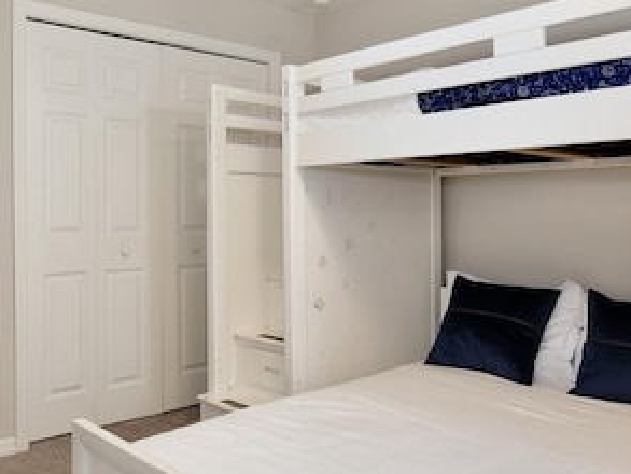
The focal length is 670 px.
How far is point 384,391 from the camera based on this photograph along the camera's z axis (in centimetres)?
258

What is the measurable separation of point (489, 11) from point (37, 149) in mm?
2417

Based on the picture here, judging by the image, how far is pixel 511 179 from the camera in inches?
133

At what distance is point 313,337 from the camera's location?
9.50ft

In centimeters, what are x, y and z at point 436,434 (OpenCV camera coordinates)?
(36, 60, 210)

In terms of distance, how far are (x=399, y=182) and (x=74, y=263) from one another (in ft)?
5.62

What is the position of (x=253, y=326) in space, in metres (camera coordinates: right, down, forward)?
(-0.32, 0.44, 3.36)

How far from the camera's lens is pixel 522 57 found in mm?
2077

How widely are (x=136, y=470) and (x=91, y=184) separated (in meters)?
2.06

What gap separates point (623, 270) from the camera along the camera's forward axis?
3047 millimetres

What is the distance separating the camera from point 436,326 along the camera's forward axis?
11.7 ft

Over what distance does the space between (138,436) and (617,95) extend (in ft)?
8.87

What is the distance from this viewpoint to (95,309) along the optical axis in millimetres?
3474

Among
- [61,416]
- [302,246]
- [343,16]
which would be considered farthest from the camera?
[343,16]

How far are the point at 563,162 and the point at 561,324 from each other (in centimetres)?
74

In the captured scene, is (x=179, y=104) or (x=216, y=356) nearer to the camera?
(x=216, y=356)

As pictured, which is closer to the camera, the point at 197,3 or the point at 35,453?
the point at 35,453

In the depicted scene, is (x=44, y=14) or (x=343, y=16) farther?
(x=343, y=16)

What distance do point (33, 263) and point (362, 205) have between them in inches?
64.7

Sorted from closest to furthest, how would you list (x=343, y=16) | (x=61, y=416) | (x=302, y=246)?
(x=302, y=246), (x=61, y=416), (x=343, y=16)

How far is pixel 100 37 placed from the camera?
3407mm

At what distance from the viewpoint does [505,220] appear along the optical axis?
11.2 ft

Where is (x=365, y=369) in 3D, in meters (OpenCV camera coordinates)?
(0.22, 0.61, 3.15)
